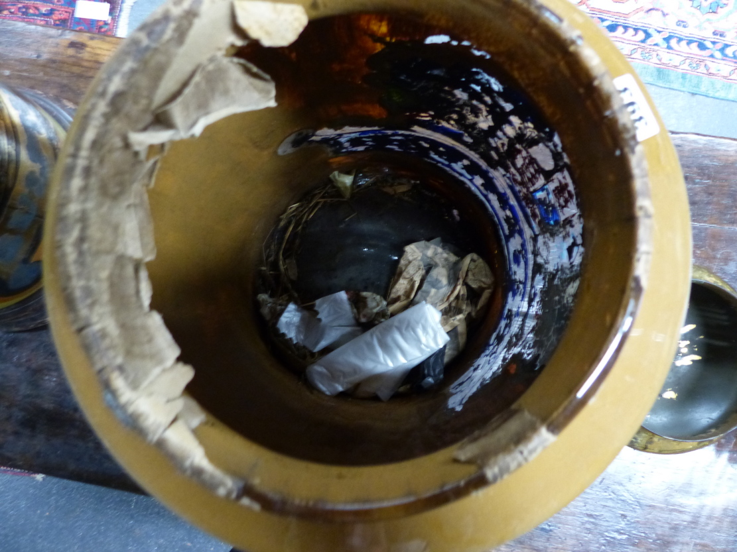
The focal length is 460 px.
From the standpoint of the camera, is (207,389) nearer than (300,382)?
Yes

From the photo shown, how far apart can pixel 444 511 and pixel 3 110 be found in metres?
0.47

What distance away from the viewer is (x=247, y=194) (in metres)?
0.50

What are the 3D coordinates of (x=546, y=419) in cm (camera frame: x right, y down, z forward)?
(10, 8, 26)

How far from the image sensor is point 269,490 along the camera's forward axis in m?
0.25

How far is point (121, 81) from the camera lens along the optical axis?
0.85 feet

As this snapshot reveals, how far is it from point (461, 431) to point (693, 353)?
418mm

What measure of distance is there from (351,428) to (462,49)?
13.3 inches

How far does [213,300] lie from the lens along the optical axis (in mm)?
479

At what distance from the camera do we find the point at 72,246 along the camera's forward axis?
255mm

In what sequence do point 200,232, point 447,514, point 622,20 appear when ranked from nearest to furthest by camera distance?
point 447,514, point 200,232, point 622,20

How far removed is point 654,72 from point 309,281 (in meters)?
0.79

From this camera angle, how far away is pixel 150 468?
0.27m

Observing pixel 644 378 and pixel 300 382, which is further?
pixel 300 382

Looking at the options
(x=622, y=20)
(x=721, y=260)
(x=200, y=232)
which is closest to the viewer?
(x=200, y=232)

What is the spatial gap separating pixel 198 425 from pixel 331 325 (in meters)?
0.32

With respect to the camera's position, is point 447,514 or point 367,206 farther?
point 367,206

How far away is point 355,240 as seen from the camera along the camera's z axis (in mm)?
636

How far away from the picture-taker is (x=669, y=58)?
0.88m

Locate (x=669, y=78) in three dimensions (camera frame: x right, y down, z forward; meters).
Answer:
(0.58, -0.38, 0.88)

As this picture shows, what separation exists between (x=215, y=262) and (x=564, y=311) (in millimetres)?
341

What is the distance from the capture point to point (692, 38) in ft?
2.88

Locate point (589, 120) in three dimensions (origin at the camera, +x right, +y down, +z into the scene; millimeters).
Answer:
(139, -98, 288)
